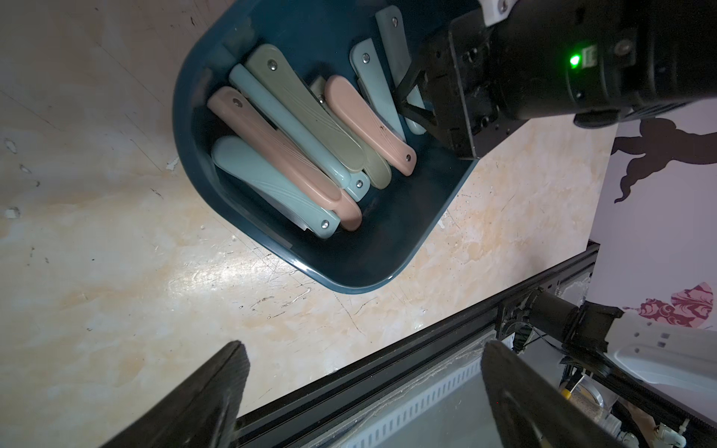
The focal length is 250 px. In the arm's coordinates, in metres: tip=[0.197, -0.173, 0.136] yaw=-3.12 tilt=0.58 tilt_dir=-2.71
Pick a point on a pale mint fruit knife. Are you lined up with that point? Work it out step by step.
Pale mint fruit knife: pixel (390, 42)
Going straight down, the gripper lands at: (278, 251)
Offset right in the picture ≈ 0.090 m
Offset up in the picture ≈ 0.147 m
Picture right, in the arm's axes = (cos(yaw), sin(yaw)) = (cos(-3.12), sin(-3.12)) = (-1.000, -0.022)
Picture up, in the arm's axes = (-sin(yaw), cos(yaw)) = (0.022, -1.000)
Move = offset right · picture right + offset up · picture up = 0.090 · (-1.000, -0.022) + 0.147 · (0.022, -1.000) = (-0.087, -0.149) m
Goal = tip + move = (0.197, -0.173) + (-0.087, -0.149) = (0.110, -0.322) m
Distance to move = √((-0.087)² + (-0.149)²) = 0.173 m
Lined up (within 0.02 m)? 0.173 ≥ 0.02, so no
